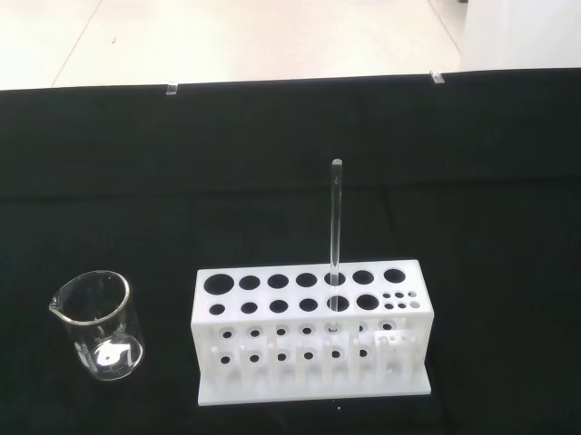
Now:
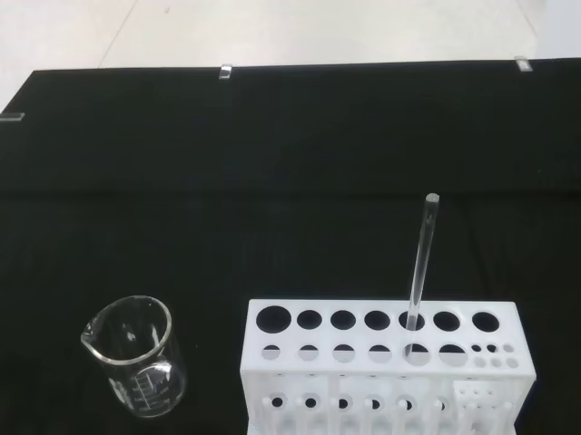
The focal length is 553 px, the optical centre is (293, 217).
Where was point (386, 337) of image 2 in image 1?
[313, 292]
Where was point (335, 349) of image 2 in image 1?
[271, 304]
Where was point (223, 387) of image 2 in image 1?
[177, 351]
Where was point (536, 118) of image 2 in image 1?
[447, 121]
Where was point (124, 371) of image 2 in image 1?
[89, 334]
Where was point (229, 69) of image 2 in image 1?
[175, 86]
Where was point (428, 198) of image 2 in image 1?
[334, 162]
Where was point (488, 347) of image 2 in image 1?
[396, 294]
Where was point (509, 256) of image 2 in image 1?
[422, 233]
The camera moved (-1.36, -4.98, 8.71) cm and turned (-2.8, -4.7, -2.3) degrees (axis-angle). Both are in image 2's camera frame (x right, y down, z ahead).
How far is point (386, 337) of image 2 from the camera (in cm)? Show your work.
In image 1: (313, 292)
Lens distortion: small
Corrected for the turn = (313, 292) rotated by (2.8, 4.7, 2.3) degrees = (356, 267)
Parallax in y = 267 - 337 = -70 px
Pixels from centre = 267 - 217 = 50 px
Depth = (focal length * move down - pixels from centre * move ahead) / parallax = (553 * (-4.98) - 50 * 8.71) / (-70) = (-2753.94 - 435.5) / (-70) = -3189.44 / (-70) = 45.6 cm
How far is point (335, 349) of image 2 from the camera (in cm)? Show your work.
In image 1: (271, 304)
Lens distortion: small
Corrected for the turn = (271, 304) rotated by (2.8, 4.7, 2.3) degrees = (313, 276)
Parallax in y = 276 - 349 = -73 px
Pixels from centre = 276 - 217 = 59 px
Depth = (focal length * move down - pixels from centre * move ahead) / parallax = (553 * (-4.98) - 59 * 8.71) / (-73) = (-2753.94 - 513.89) / (-73) = -3267.83 / (-73) = 44.8 cm
